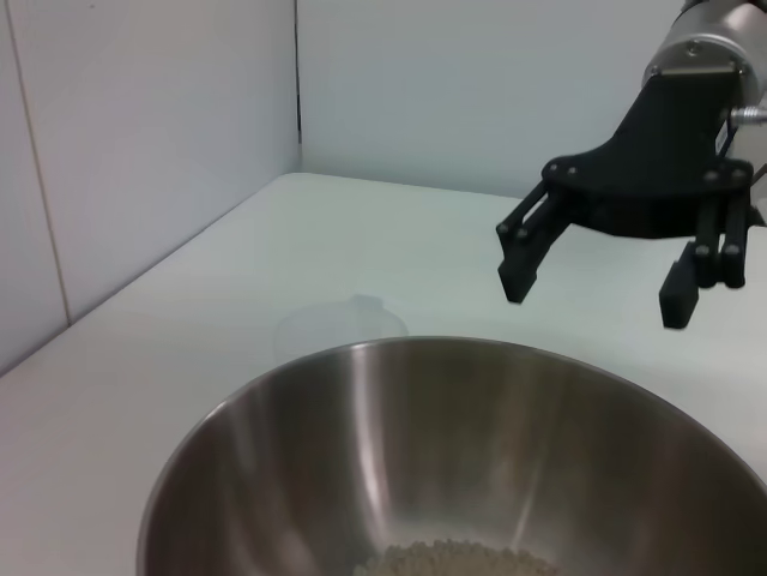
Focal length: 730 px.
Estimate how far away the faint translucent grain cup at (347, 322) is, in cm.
56.2
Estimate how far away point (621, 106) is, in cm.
72.2
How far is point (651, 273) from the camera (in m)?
0.62
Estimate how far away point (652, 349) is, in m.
0.51
